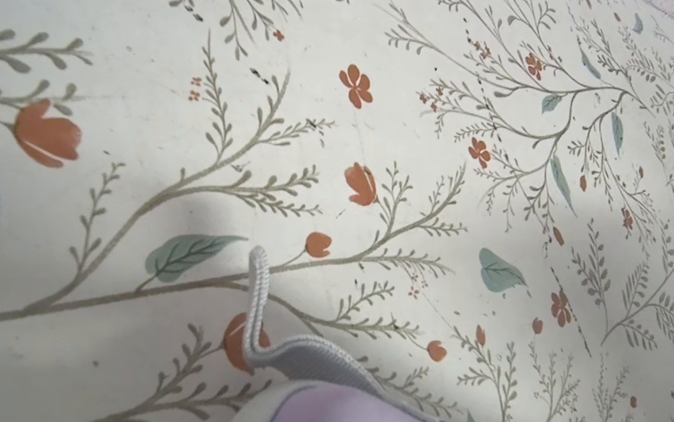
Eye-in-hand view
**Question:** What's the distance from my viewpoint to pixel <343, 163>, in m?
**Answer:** 0.18 m

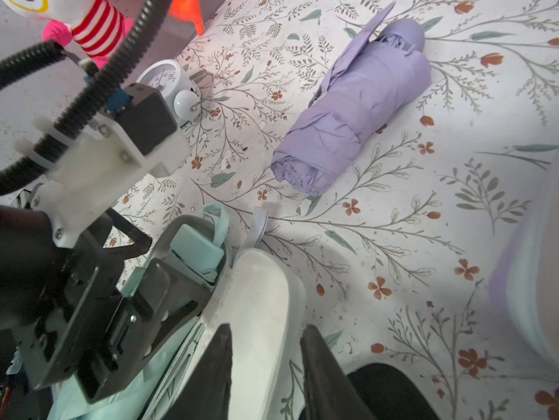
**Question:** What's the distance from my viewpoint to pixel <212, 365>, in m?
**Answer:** 0.07 m

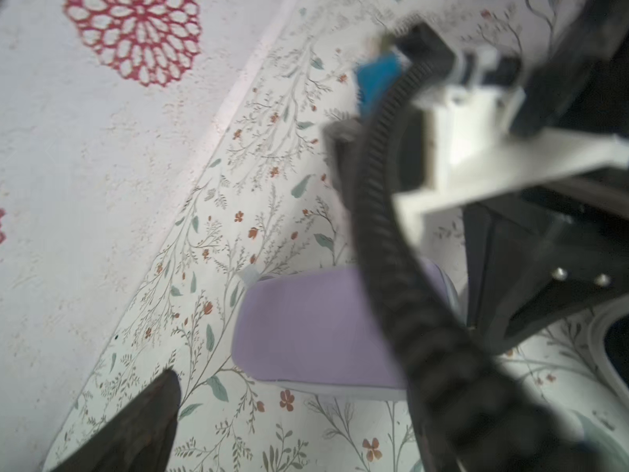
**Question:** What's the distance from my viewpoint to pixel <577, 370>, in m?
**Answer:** 0.16 m

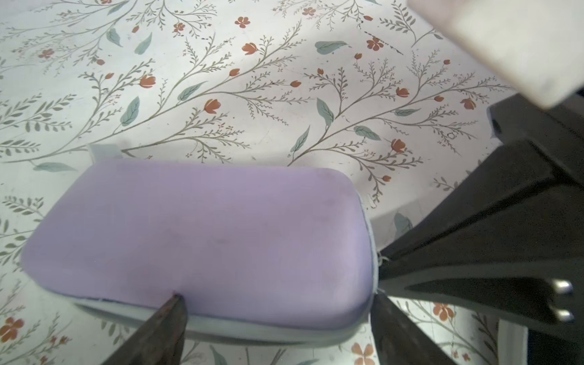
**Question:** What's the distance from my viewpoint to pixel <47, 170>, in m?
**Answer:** 0.18 m

